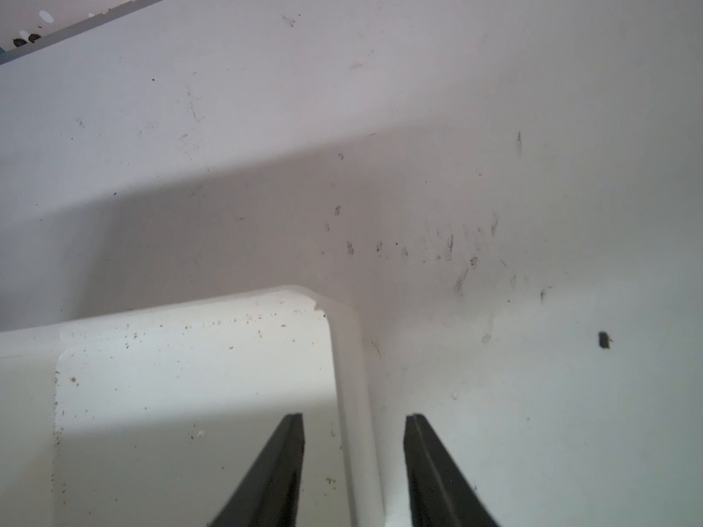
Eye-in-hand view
Prompt: Which would the camera see as farther away: pixel x=639, y=441 or pixel x=53, y=103?
Response: Pixel x=53, y=103

Prompt: Pixel x=352, y=103 vs pixel x=525, y=481: is the first one farther from the camera? Reply YES or NO.
Response: YES

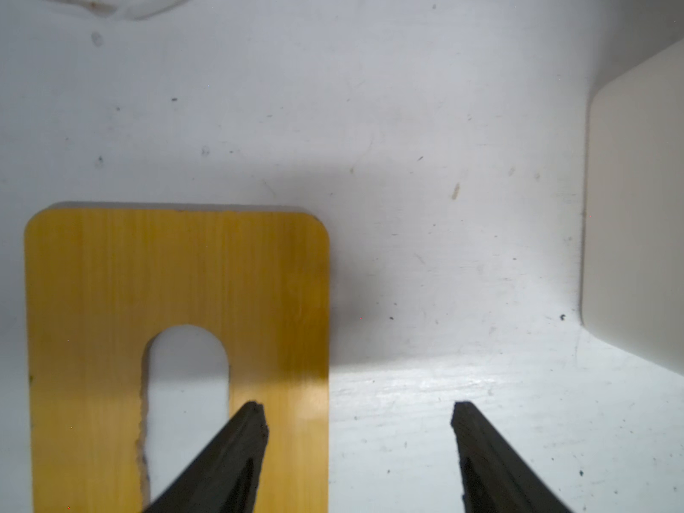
Prompt: Which would the camera see as farther away: pixel x=512, y=128 or pixel x=227, y=446?
Response: Pixel x=512, y=128

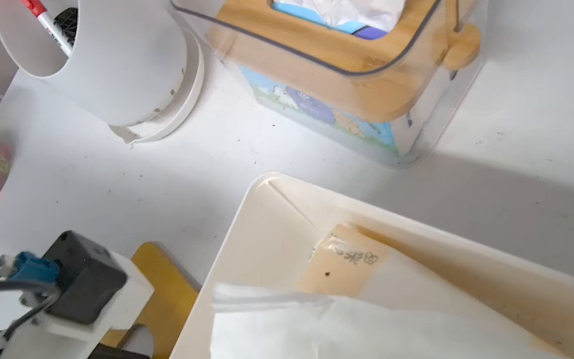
Prompt: Which would the camera see as farther away: pixel x=484, y=174 or pixel x=44, y=277?
Response: Pixel x=484, y=174

